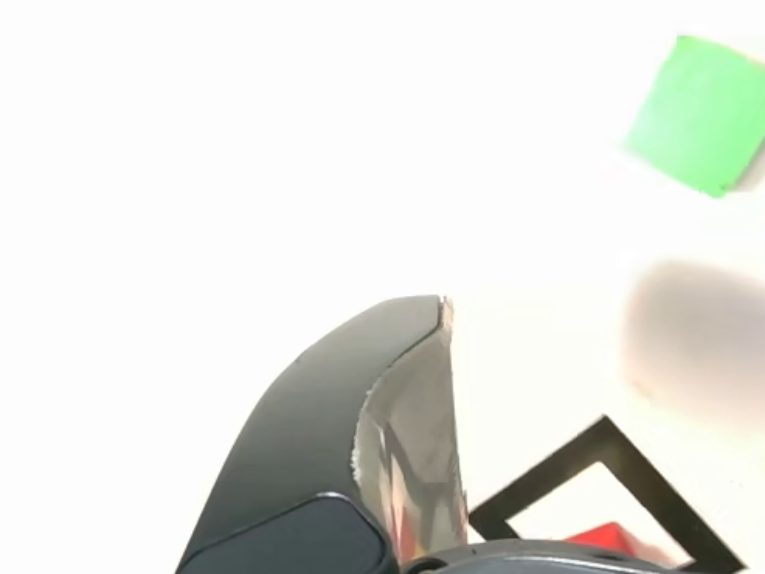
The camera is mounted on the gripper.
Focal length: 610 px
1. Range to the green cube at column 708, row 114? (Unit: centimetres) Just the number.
19.7
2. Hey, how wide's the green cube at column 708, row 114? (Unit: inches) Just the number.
1.6
